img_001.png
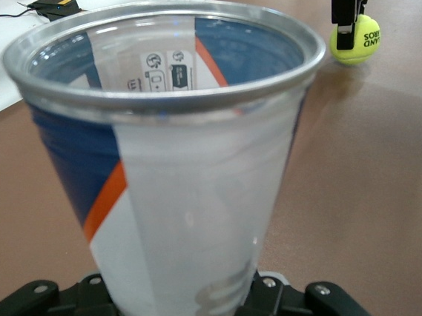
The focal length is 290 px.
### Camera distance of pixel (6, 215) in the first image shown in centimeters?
28.4 cm

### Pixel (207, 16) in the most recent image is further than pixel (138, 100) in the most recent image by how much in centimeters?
6.4 cm

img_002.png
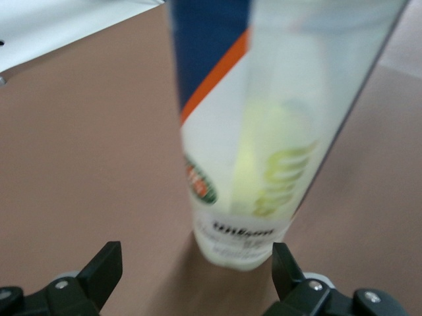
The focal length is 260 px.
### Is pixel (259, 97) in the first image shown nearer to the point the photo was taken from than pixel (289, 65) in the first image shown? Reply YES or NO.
YES

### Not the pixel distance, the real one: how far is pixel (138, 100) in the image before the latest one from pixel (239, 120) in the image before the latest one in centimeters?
2.4 cm

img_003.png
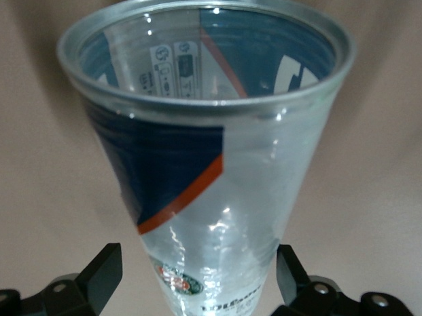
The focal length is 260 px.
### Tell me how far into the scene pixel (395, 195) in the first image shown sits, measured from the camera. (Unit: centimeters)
27.7 cm

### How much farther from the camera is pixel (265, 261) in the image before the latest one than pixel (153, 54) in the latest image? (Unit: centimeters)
8.7 cm

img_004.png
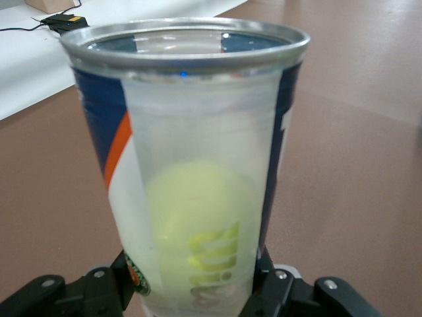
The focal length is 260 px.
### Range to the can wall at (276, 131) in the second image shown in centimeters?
9.5 cm

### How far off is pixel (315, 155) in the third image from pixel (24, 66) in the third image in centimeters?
16.2 cm

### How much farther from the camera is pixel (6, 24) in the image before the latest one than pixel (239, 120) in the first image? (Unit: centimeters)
3.6 cm

